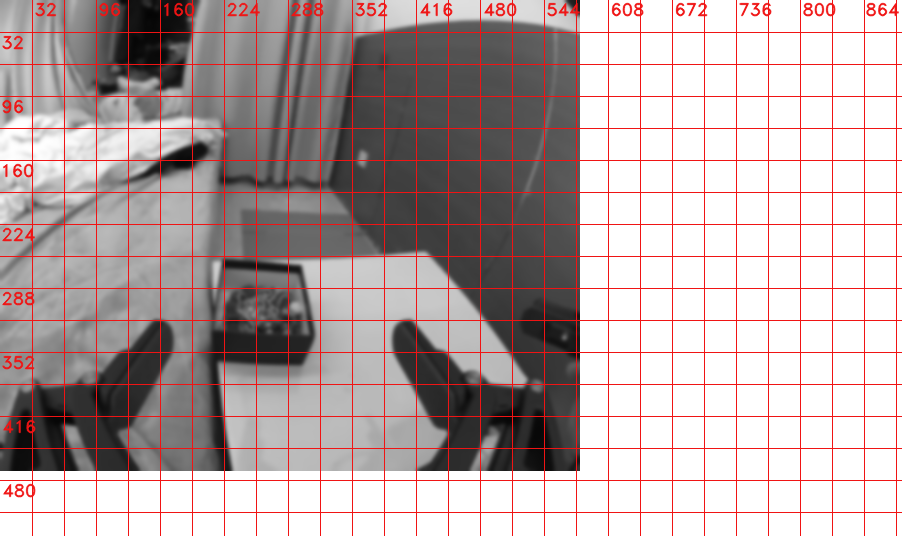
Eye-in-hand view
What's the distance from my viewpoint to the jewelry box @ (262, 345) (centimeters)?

24.5

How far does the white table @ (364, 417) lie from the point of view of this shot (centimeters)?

22.2

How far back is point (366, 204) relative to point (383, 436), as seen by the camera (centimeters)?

123.6

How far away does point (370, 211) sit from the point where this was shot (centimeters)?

139.4

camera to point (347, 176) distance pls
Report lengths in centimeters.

167.0

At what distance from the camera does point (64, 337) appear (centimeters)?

21.9

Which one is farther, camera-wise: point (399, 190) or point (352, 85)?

point (352, 85)

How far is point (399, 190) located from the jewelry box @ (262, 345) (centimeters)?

108.7

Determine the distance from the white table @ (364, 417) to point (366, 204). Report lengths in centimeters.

131.8

